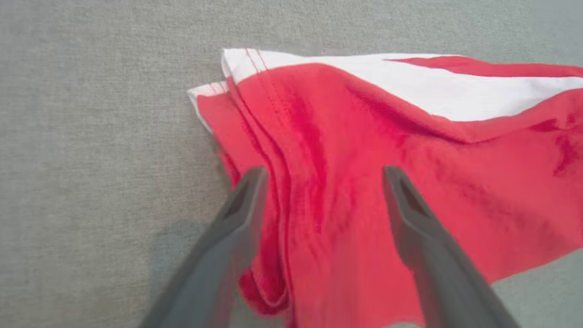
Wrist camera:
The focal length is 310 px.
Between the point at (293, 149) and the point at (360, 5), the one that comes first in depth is the point at (293, 149).
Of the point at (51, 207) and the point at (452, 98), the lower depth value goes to the point at (51, 207).
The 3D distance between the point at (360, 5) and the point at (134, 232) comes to 0.206 m.
